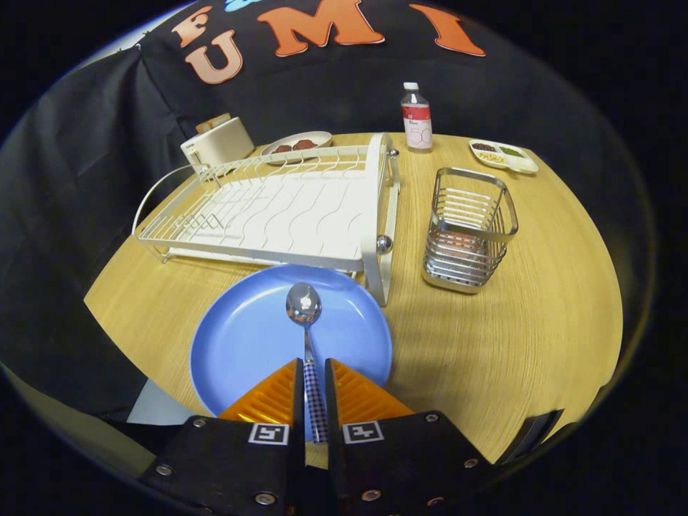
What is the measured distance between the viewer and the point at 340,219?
0.31 metres

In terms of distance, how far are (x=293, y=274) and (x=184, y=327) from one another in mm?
165

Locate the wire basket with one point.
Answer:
[470,229]

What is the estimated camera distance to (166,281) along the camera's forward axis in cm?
29.3

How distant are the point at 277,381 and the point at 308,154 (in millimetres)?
356

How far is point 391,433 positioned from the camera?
60 millimetres

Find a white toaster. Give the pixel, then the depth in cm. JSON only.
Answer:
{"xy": [215, 141], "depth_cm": 46.6}

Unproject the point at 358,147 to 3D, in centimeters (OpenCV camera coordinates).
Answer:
(2.7, -18.4, 30.7)

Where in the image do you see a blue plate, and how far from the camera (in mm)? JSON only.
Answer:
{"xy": [246, 337], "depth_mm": 204}

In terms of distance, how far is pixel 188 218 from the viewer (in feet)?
1.35

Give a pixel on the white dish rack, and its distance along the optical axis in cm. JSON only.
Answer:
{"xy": [281, 207], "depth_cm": 35.7}

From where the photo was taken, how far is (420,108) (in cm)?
34.6

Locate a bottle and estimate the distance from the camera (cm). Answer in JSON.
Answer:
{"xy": [417, 119], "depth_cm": 36.7}

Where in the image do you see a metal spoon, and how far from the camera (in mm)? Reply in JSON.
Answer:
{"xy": [303, 304], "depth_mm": 210}

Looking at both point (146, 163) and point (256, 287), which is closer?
point (256, 287)

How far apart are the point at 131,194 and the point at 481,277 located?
1.18 metres

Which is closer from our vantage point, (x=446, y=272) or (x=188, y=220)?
(x=446, y=272)

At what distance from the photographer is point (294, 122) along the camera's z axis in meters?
0.66

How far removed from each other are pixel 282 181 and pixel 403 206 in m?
0.24

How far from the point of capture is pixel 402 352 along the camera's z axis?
7.22 inches

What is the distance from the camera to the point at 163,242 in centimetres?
26.0

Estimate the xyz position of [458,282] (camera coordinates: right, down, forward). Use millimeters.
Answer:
(109, 25, 204)

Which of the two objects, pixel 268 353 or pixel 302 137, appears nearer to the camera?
pixel 268 353
